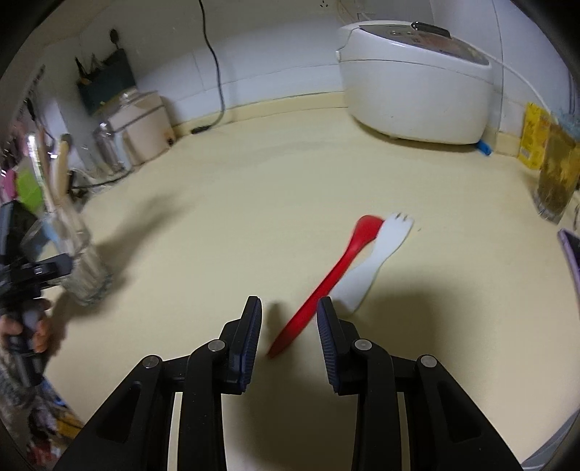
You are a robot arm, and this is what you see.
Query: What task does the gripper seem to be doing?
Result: It seems to be reaching for or arranging the utensils lying on the surface.
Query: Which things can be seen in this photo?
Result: A red utensil, a white utensil with a pronged tip, white appliances, glass containers, a yellow package and black gripper fingers are in view on or around a pale surface.
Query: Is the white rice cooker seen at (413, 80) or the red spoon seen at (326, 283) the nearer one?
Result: the red spoon
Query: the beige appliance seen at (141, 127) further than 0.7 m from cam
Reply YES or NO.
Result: NO
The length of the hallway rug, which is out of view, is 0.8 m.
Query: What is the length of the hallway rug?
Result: The hallway rug is 0.8 m long.
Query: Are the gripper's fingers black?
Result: Yes, the gripper's fingers are black.
